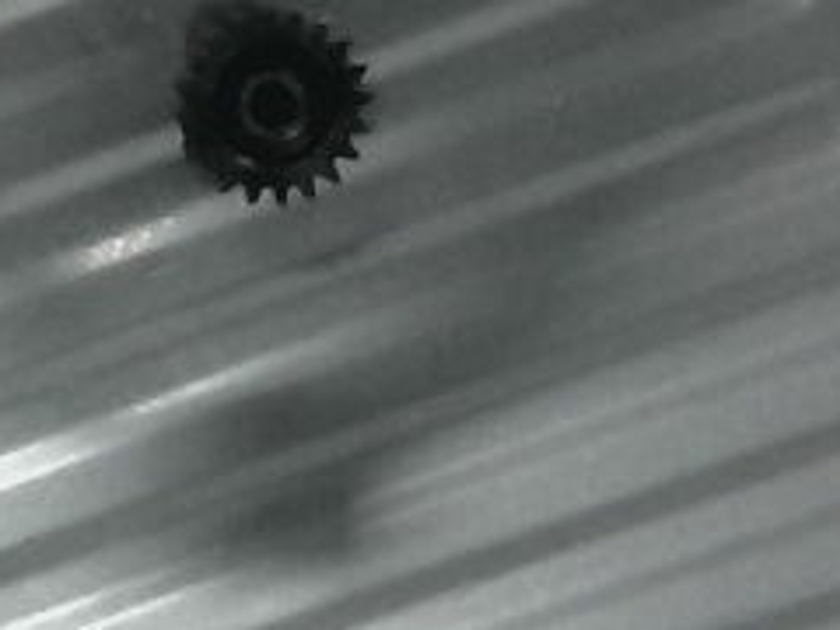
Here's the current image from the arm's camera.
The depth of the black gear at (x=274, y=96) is 6.9 inches.
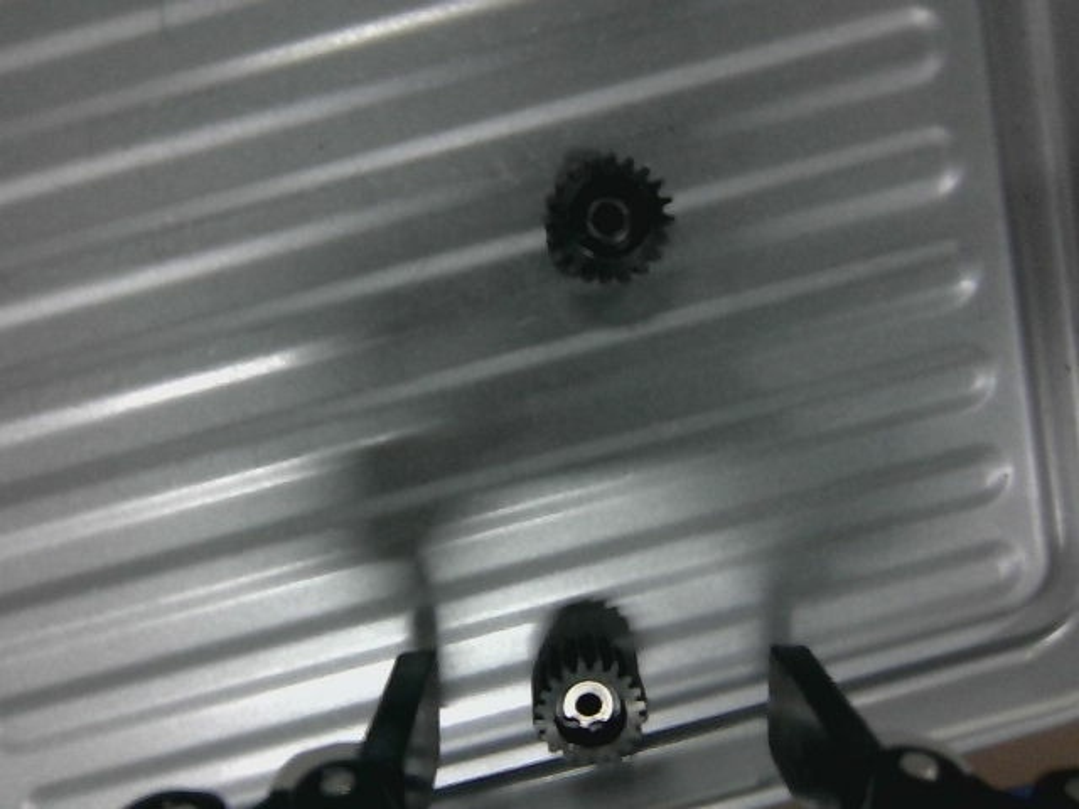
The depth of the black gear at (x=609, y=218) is 5.1 inches.
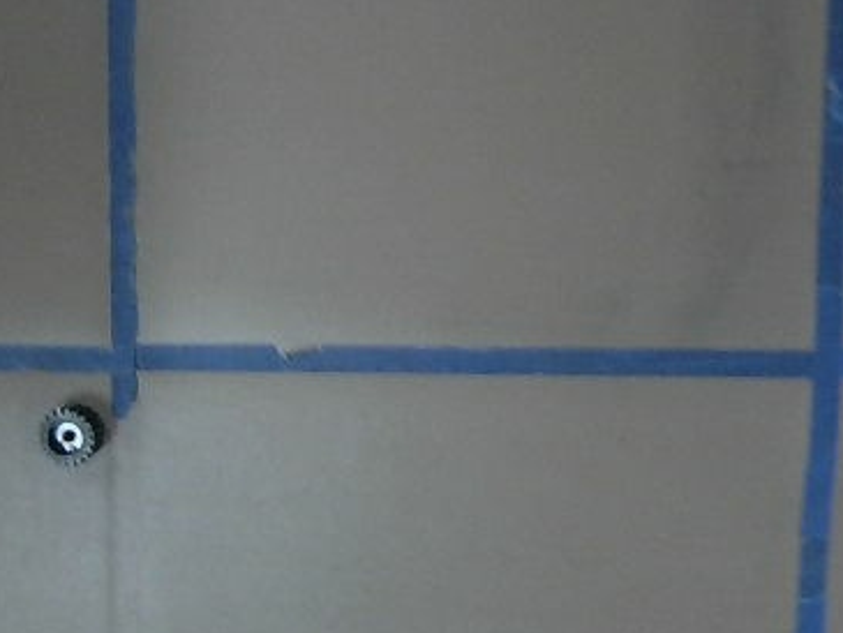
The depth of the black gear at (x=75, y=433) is 15.0 inches.
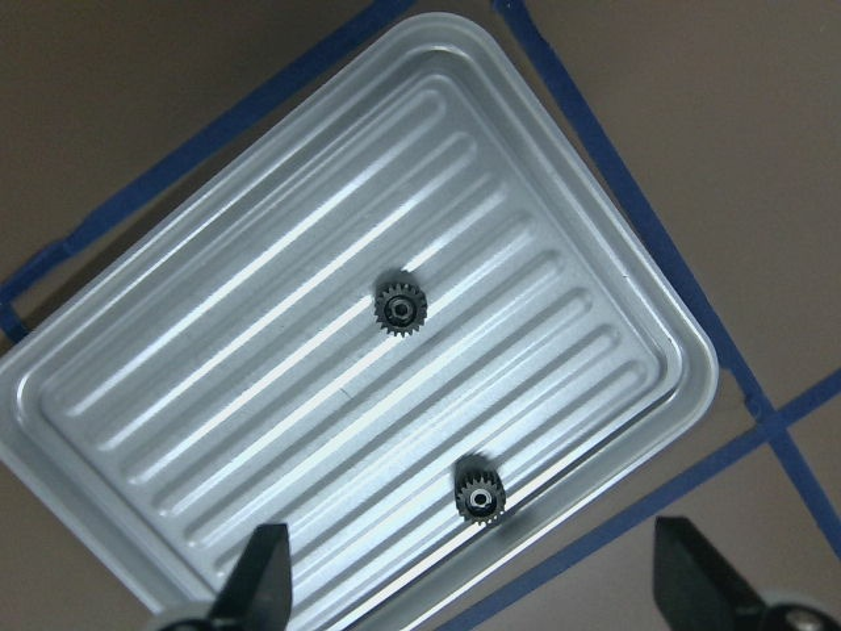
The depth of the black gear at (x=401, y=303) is 9.5 inches.
